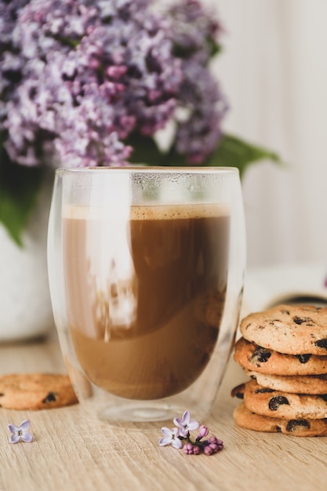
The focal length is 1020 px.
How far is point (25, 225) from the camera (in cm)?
58.5
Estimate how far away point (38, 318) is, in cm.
61.2
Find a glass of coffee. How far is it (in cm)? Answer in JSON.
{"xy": [147, 286], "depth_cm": 44.9}
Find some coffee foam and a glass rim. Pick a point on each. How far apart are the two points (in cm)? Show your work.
Coffee foam: pixel (147, 211), depth ~ 44.4 cm
Glass rim: pixel (150, 169), depth ~ 44.4 cm
Difference across the image ~ 1.8 cm
Depth difference = 44.4 - 44.4 = 0.0 cm
Total distance = sqrt(difference across the image**2 + depth difference**2) = sqrt(1.8**2 + 0.0**2) = 1.8 cm
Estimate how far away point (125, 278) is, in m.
0.449
